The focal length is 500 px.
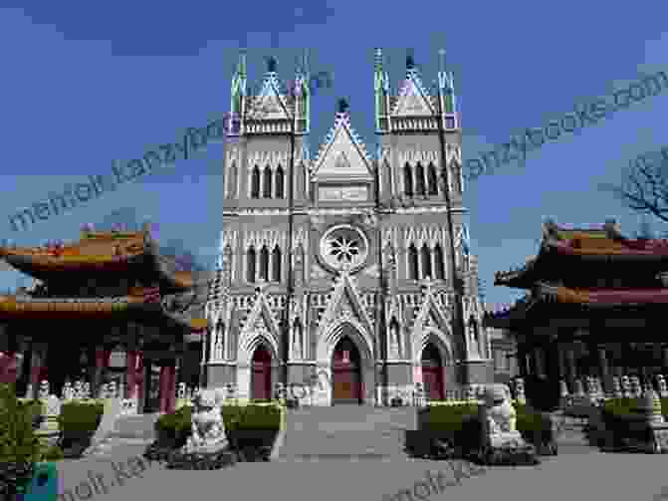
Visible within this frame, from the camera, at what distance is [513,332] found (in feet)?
83.6

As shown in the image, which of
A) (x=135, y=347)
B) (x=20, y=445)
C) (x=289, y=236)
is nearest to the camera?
(x=20, y=445)

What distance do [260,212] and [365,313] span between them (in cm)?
939

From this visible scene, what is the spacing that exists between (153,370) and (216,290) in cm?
747

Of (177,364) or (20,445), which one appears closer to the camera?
(20,445)

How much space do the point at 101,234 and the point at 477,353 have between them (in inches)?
836

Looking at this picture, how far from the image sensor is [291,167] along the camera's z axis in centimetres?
3294

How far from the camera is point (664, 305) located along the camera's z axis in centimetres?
2046

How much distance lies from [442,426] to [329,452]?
325cm

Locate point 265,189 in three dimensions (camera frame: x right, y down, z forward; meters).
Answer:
(-4.52, -4.00, 32.82)

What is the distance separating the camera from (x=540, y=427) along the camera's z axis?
12.7 m

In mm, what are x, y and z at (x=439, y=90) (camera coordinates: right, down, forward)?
(7355, -11181, 34772)

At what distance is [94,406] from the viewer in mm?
15586

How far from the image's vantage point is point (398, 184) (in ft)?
106

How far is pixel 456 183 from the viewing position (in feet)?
104

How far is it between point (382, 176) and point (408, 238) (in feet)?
14.7

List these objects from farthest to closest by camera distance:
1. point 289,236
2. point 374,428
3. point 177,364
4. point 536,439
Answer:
point 289,236, point 177,364, point 374,428, point 536,439

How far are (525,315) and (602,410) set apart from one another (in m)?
7.72

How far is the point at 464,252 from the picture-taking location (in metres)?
29.9

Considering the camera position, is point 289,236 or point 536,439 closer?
point 536,439

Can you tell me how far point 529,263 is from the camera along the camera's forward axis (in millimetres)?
24710

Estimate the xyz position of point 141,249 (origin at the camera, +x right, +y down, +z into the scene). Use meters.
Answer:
(-8.59, -0.05, 22.32)

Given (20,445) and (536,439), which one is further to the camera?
(536,439)
